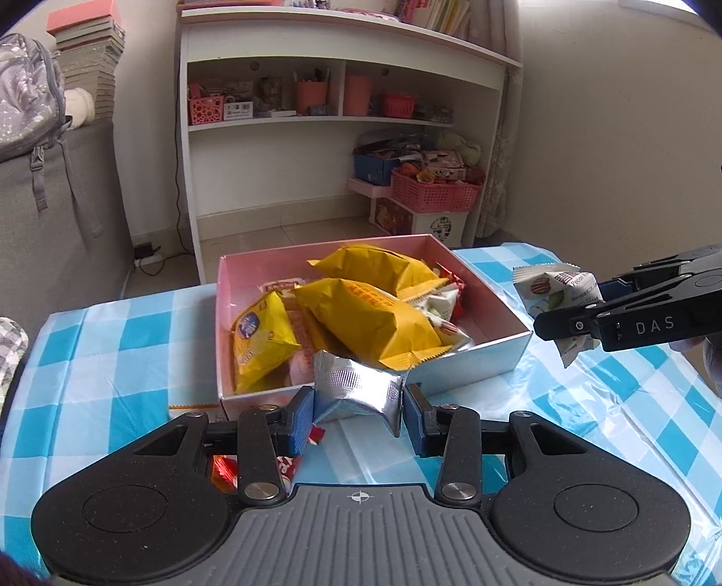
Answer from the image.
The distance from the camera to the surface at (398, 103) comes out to 1018 millimeters.
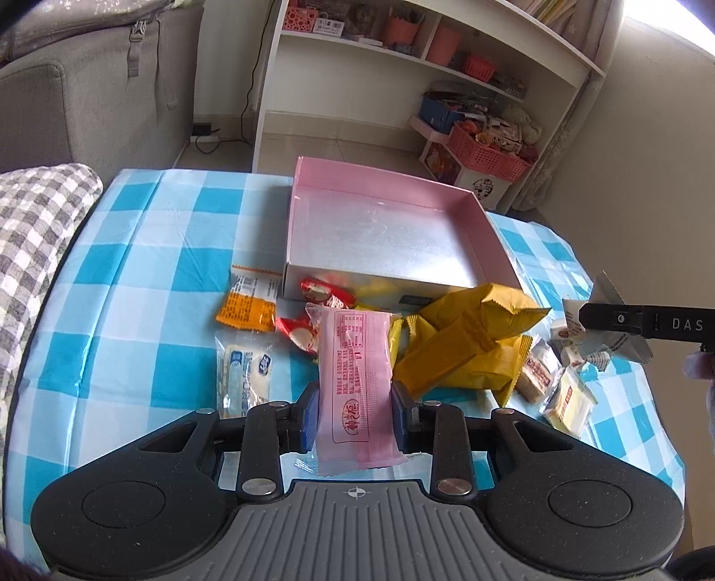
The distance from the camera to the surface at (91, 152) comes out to 314 millimeters.
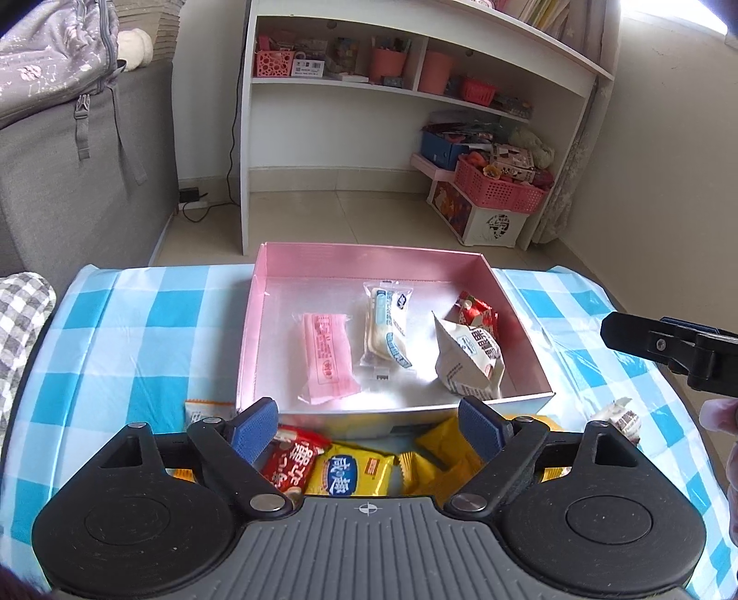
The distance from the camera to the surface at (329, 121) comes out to 1050 millimeters.
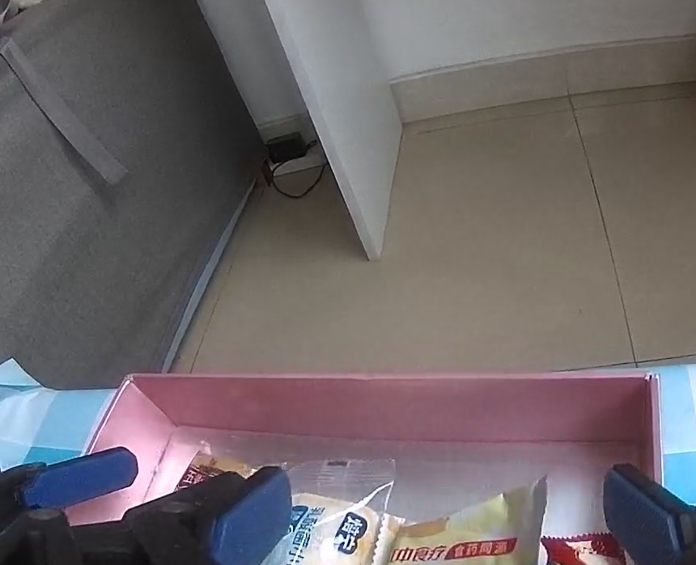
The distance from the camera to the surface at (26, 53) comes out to 577 millimeters.
